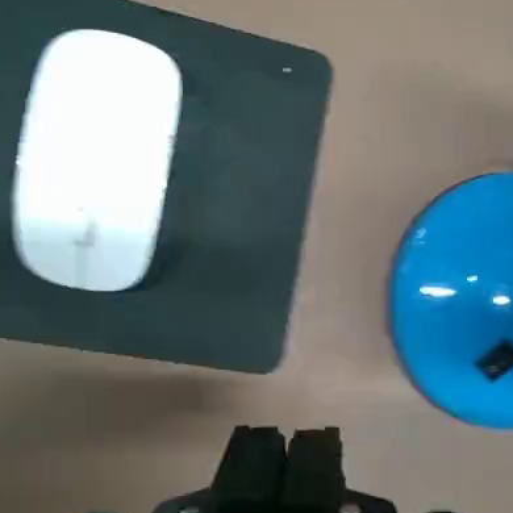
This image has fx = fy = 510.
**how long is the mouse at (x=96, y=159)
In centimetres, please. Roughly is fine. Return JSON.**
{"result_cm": 11}

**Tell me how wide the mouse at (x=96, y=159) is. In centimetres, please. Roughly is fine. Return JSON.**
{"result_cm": 6}

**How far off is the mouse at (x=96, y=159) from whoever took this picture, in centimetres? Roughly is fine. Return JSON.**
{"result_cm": 22}

